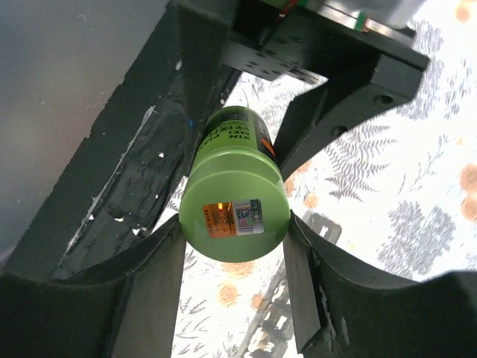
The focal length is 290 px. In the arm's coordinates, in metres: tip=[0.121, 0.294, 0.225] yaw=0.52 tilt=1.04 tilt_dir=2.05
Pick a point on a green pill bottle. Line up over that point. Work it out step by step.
Green pill bottle: pixel (234, 210)
Where the gripper would land: (236, 219)
Gap right in the image ≈ -0.002 m
Gap up in the image ≈ 0.003 m
Image right, in the arm's axes = (cos(yaw), sin(yaw)) = (cos(0.52), sin(0.52)) = (0.868, 0.497)
Image up, in the arm's axes = (-sin(yaw), cos(yaw)) = (-0.497, 0.868)
Move = gap right * image right + gap up * image up = -0.002 * (0.868, 0.497) + 0.003 * (-0.497, 0.868) = (-0.003, 0.002) m
New position = tip + move = (0.121, 0.294) + (-0.003, 0.002) = (0.118, 0.296) m
Distance to move = sqrt((-0.003)^2 + 0.002^2) = 0.004 m
Lined up before moving (within 0.02 m)? 0.004 < 0.02, so yes
